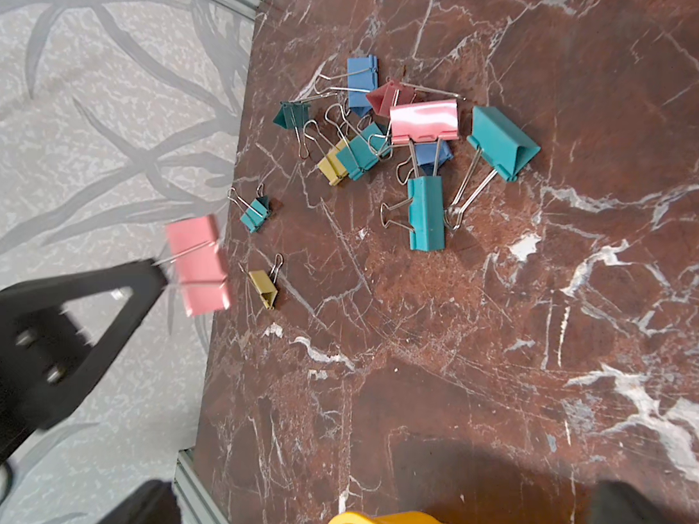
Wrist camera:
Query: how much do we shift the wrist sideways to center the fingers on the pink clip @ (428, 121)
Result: The off-center distance of the pink clip @ (428, 121) from the gripper centerline is 3.1 cm to the right.
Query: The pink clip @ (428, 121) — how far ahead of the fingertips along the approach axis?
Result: To be level with the pink clip @ (428, 121), the gripper must still advance 26.3 cm.
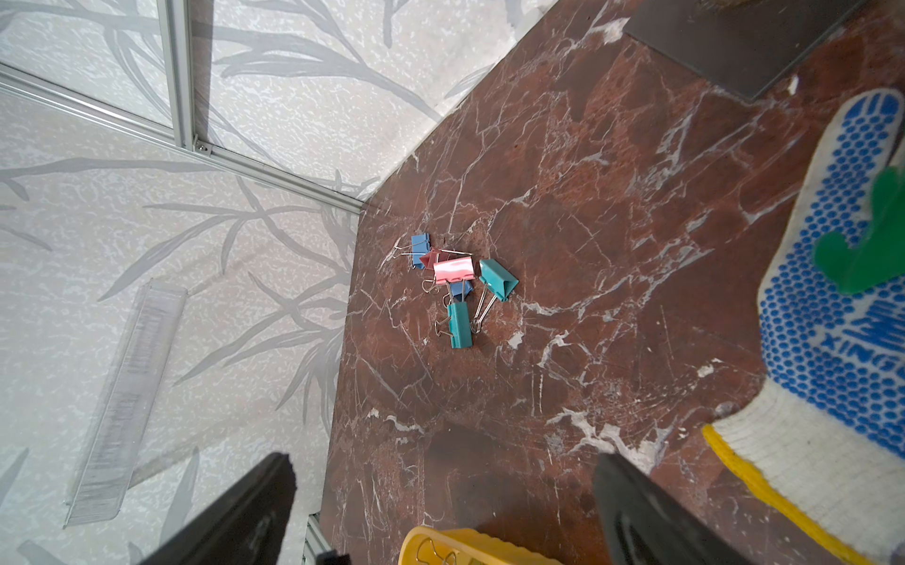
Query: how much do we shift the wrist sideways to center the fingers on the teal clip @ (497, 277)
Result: The off-center distance of the teal clip @ (497, 277) from the gripper centerline is 5.8 cm to the right.
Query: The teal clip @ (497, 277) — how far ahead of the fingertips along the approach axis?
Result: To be level with the teal clip @ (497, 277), the gripper must still advance 24.8 cm.
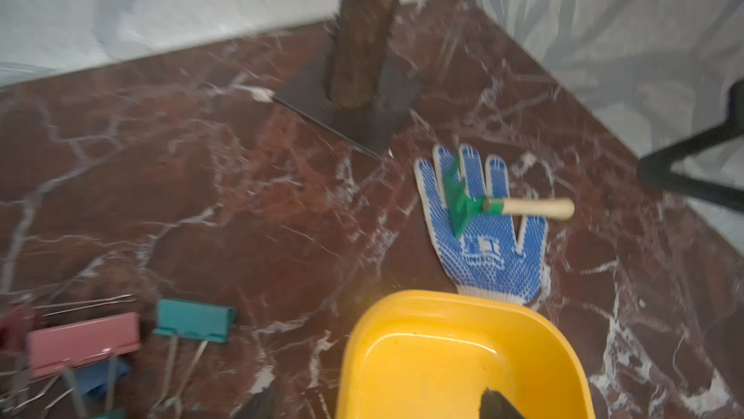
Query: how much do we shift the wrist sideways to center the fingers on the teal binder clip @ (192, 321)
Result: The off-center distance of the teal binder clip @ (192, 321) from the gripper centerline is 13.9 cm to the left.
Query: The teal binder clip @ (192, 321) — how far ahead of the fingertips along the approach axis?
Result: To be level with the teal binder clip @ (192, 321), the gripper must still advance 10.9 cm.
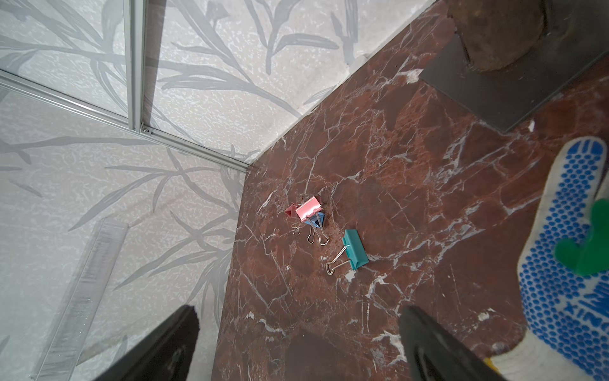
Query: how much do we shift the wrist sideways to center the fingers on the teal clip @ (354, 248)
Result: The off-center distance of the teal clip @ (354, 248) from the gripper centerline is 8.0 cm to the right.
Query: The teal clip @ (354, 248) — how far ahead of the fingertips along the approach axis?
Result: To be level with the teal clip @ (354, 248), the gripper must still advance 18.1 cm.
